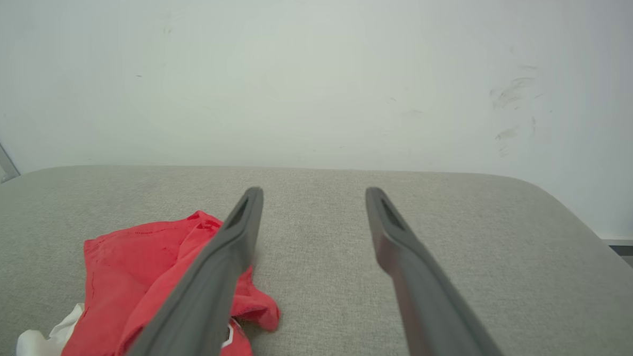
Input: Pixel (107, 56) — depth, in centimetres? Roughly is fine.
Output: 59 cm
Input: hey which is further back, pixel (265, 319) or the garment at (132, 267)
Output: the garment at (132, 267)
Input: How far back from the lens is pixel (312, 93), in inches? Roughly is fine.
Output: 23 in
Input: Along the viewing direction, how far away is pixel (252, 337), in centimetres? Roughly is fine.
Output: 22 cm
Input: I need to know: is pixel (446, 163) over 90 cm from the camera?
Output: no
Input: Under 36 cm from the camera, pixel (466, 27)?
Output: no
